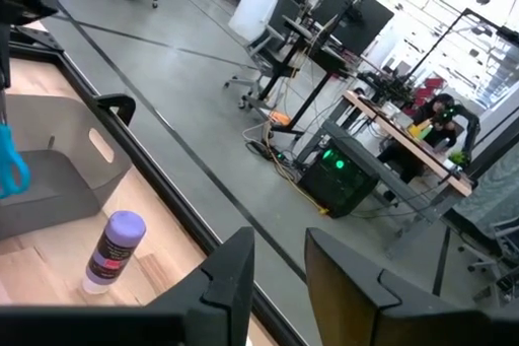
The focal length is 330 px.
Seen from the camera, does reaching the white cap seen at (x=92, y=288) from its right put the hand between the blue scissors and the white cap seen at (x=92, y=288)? no
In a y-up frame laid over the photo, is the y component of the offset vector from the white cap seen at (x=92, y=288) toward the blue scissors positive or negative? positive
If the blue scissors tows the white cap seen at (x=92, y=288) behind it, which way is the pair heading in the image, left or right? left
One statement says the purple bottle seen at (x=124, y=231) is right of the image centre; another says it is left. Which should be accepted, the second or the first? the second
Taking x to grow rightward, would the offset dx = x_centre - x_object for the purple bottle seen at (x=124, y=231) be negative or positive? positive
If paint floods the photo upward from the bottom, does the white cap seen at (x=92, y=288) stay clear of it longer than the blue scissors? no
